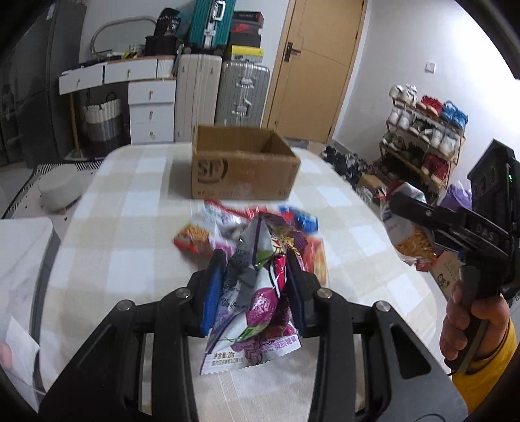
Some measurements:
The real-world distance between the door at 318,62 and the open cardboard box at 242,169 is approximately 241.0 centimeters.
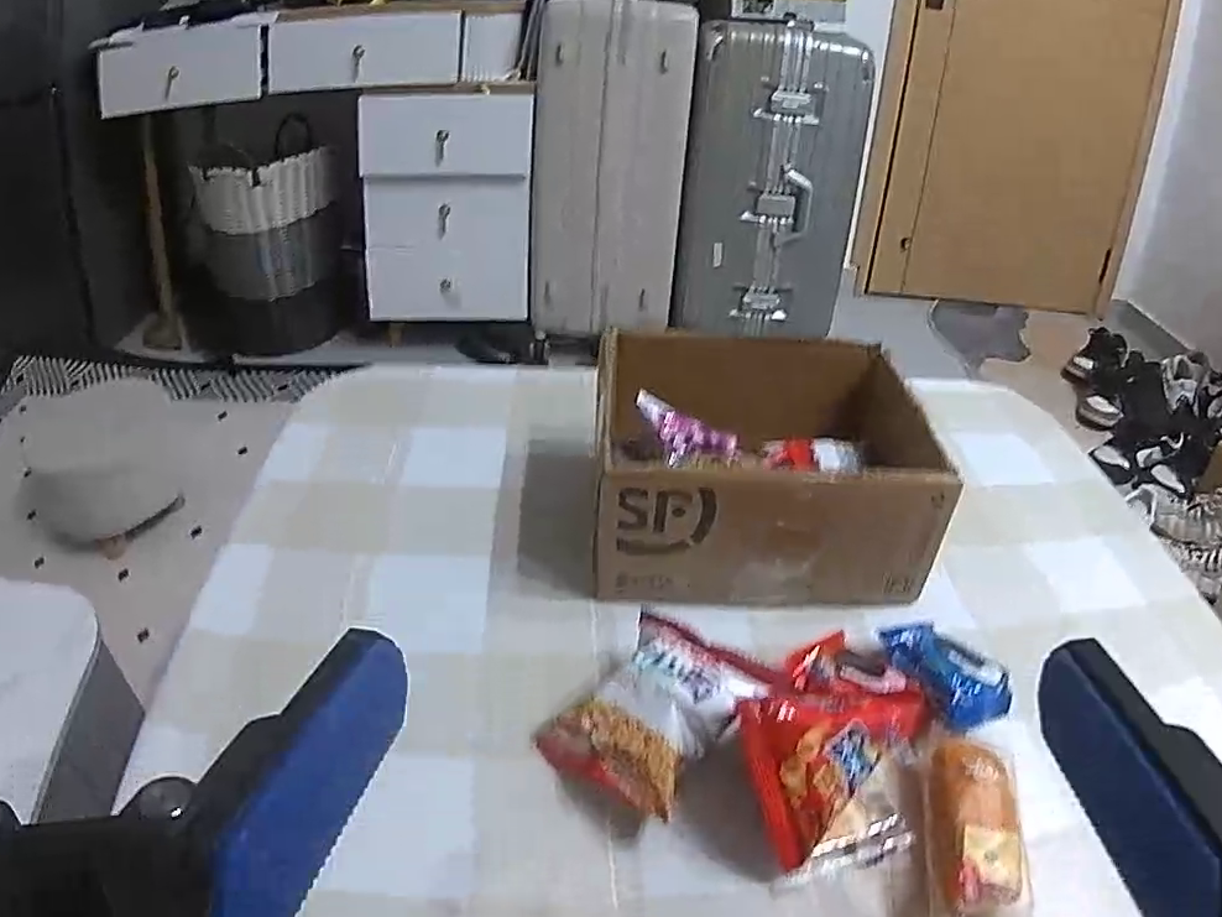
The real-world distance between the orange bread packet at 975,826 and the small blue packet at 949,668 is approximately 11.2 centimeters.
